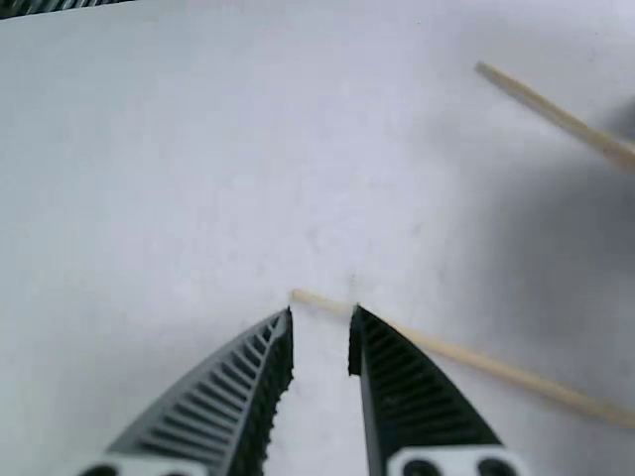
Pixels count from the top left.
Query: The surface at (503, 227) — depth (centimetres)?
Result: 22.6 cm.
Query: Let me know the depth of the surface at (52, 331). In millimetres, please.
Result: 234 mm.
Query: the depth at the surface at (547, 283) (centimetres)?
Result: 20.8 cm.
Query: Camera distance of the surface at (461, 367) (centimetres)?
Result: 19.4 cm.
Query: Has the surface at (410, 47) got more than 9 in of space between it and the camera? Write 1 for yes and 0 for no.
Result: 1
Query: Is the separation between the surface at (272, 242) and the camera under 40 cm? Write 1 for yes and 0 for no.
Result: 1
